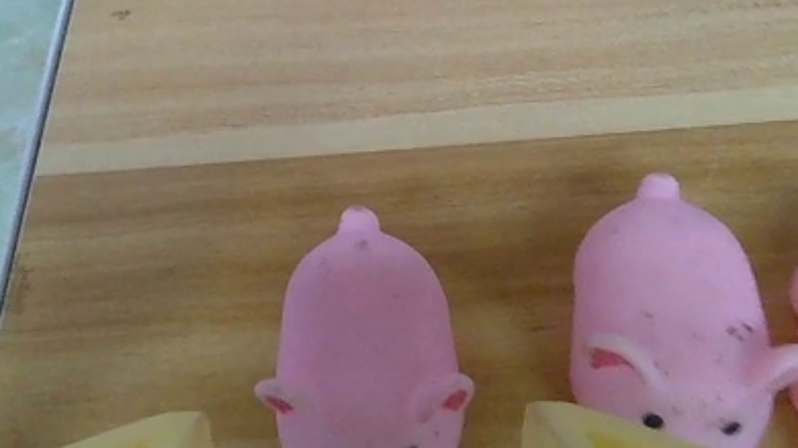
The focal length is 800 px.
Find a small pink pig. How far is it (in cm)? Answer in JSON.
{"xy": [369, 393], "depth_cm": 12.0}
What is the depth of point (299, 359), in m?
0.127
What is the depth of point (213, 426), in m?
0.144
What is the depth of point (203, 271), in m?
0.162
